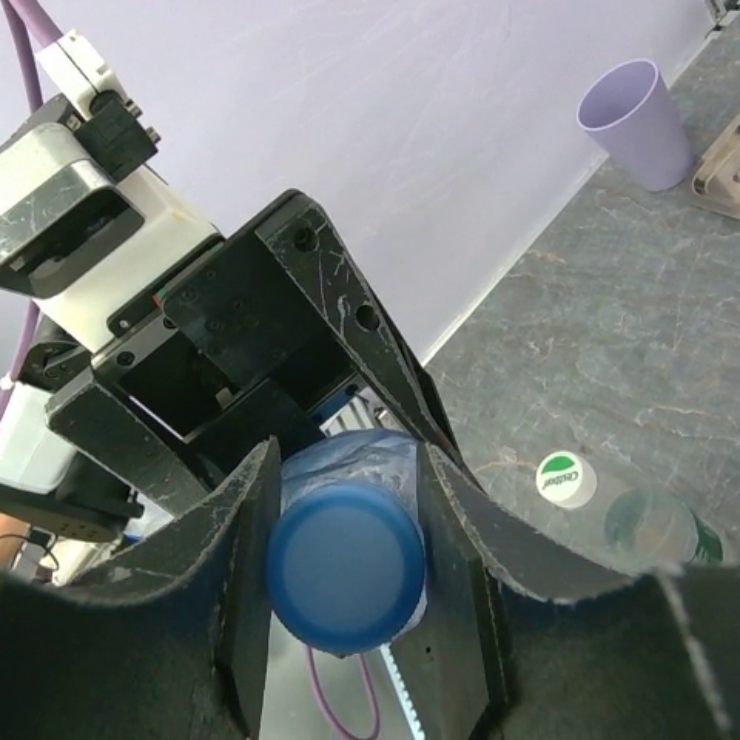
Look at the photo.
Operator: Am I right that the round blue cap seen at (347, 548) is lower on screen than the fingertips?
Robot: Yes.
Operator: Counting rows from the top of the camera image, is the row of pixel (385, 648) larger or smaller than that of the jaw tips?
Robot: The row number is larger for pixel (385, 648).
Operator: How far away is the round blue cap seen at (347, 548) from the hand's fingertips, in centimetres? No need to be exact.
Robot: Estimated at 4 centimetres.
